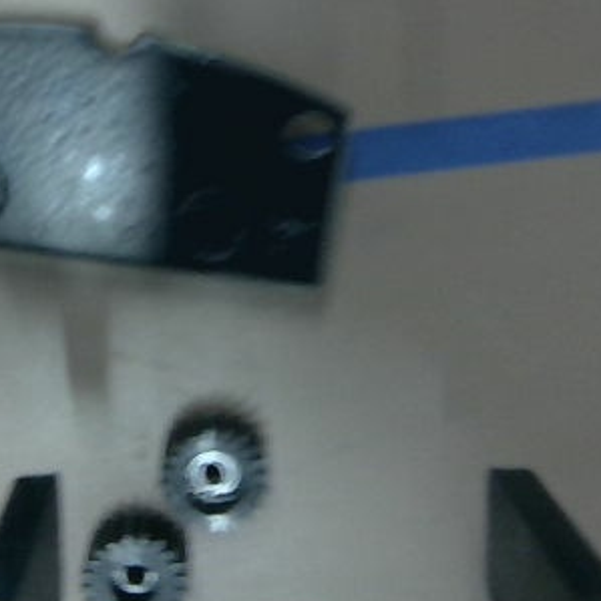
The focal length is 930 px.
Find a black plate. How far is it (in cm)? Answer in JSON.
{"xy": [95, 151], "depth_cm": 16.7}
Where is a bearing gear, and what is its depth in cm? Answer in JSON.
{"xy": [212, 461], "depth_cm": 18.8}
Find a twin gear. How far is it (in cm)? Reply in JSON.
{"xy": [135, 569], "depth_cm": 19.1}
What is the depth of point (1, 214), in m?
0.169
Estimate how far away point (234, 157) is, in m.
0.168
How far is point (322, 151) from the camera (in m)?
0.169
